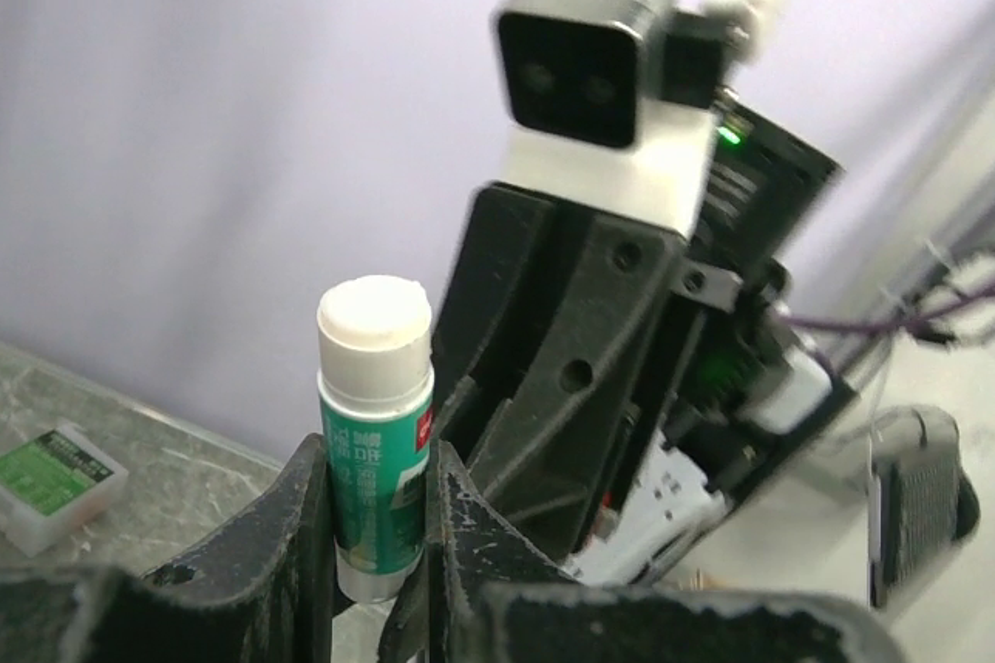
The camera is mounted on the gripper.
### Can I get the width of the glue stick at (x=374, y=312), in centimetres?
1.7 centimetres

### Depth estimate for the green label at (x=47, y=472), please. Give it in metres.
0.594 metres

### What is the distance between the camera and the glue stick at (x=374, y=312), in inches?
3.9 inches

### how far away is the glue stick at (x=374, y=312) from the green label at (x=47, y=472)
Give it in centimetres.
60.0 centimetres

